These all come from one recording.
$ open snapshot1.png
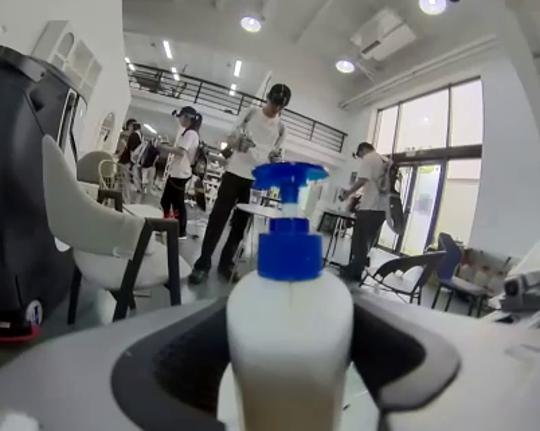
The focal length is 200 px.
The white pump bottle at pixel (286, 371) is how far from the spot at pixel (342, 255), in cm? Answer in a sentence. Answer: Measured in 3D, the distance from the spot at pixel (342, 255) to the white pump bottle at pixel (286, 371) is 349 cm.
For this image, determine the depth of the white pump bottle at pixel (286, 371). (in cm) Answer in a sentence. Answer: In camera coordinates, the white pump bottle at pixel (286, 371) has a depth of 8 cm.
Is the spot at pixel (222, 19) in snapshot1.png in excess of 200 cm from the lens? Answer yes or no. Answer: Yes.
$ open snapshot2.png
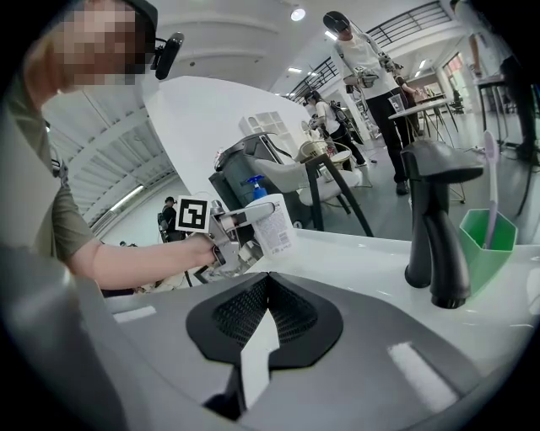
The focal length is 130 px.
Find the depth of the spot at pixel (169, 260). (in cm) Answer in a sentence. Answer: In this image, the depth of the spot at pixel (169, 260) is roughly 21 cm.
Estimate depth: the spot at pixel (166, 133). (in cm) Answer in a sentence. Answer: Looking through the camera, the spot at pixel (166, 133) is about 107 cm away.
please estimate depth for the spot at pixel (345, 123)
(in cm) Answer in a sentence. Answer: The estimated depth of the spot at pixel (345, 123) from the camera is 157 cm.
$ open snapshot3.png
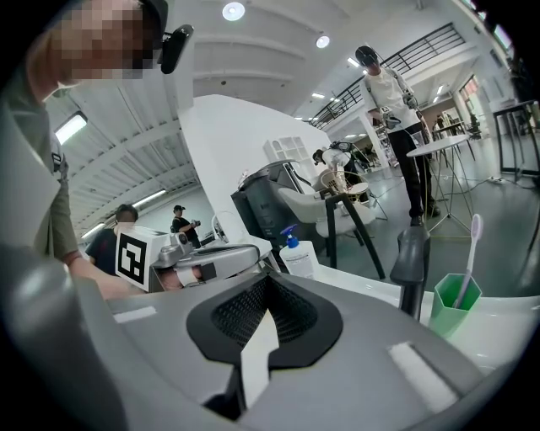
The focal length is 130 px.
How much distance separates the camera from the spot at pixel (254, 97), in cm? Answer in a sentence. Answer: From the lens, the spot at pixel (254, 97) is about 452 cm away.
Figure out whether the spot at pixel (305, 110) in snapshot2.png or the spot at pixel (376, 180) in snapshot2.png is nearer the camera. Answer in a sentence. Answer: Of the spot at pixel (376, 180) in snapshot2.png and the spot at pixel (305, 110) in snapshot2.png, nearest the camera position is the spot at pixel (376, 180) in snapshot2.png.
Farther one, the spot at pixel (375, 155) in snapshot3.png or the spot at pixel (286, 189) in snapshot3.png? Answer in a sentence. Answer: Checking the spot at pixel (375, 155) in snapshot3.png against the spot at pixel (286, 189) in snapshot3.png, the farther from the camera turns out to be the spot at pixel (375, 155) in snapshot3.png.
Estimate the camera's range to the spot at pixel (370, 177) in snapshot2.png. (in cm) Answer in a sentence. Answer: Measured from the camera, the spot at pixel (370, 177) in snapshot2.png is 141 cm away.
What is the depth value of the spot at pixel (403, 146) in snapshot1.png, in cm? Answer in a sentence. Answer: In camera coordinates, the spot at pixel (403, 146) in snapshot1.png has a depth of 453 cm.
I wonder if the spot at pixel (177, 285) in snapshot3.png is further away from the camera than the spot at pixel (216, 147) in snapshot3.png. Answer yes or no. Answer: No.
